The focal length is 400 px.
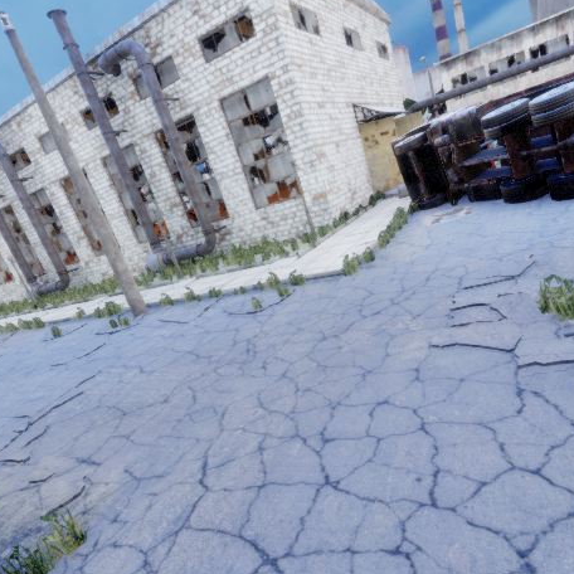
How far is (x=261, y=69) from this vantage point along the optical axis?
702 inches

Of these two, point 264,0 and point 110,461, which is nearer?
point 110,461

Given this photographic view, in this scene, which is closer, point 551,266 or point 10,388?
point 551,266

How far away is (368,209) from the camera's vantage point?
2128 centimetres

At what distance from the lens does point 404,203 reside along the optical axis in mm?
19548

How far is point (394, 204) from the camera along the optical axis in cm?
2024

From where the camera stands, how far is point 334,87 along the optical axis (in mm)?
20848

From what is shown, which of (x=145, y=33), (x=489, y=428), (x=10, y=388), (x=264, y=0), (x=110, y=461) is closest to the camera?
(x=489, y=428)

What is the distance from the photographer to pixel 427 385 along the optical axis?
4.58 meters

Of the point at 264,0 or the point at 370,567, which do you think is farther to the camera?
the point at 264,0

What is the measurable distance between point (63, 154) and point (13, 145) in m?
18.9

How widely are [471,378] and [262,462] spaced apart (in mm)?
2526

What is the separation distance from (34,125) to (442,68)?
44575mm

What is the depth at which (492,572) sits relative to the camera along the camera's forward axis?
7.88 feet

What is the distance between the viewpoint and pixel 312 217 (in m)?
19.1

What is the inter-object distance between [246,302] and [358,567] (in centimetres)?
831

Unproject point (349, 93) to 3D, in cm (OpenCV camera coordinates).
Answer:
(345, -1041, 2256)

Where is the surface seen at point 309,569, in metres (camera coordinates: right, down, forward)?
(0.17, 2.10, 2.84)

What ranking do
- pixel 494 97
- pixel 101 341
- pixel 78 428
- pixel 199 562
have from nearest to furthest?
pixel 199 562, pixel 78 428, pixel 101 341, pixel 494 97

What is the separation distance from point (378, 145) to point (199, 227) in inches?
447

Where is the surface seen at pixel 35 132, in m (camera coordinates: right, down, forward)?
(-15.11, -9.20, 25.82)

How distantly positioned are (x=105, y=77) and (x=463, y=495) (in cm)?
2485

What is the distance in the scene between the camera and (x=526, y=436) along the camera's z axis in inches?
133
